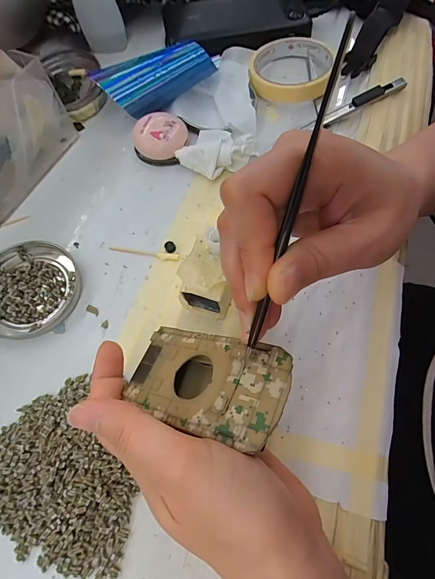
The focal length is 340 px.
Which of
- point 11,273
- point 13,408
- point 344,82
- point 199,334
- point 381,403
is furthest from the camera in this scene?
point 344,82

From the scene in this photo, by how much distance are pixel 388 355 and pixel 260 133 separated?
0.777 feet

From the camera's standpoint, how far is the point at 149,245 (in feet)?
0.972

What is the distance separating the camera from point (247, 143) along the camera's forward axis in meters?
0.313

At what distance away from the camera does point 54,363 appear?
25.9cm

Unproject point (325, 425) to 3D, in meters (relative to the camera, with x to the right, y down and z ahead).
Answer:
(0.074, 0.092, 0.216)

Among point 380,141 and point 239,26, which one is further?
point 239,26

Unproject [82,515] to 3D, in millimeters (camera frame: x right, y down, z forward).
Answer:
(-79, 136, 207)

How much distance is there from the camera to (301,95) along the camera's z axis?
0.337 metres

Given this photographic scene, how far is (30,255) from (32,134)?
0.107 metres

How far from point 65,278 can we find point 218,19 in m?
0.320

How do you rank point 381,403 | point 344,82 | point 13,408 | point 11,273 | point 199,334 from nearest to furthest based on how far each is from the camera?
point 199,334 → point 381,403 → point 13,408 → point 11,273 → point 344,82

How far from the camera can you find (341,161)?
0.132m

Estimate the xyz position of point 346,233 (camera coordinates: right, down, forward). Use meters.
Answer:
(0.056, -0.023, 0.140)

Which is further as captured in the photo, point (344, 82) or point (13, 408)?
point (344, 82)

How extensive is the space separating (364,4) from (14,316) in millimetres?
493

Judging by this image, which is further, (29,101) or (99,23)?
(99,23)

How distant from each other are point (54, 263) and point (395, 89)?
359 mm

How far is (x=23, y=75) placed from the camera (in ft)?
0.960

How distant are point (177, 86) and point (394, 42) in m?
0.244

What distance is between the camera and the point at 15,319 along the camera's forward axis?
273mm

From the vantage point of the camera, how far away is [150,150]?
0.322 meters

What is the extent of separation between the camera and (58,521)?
206mm
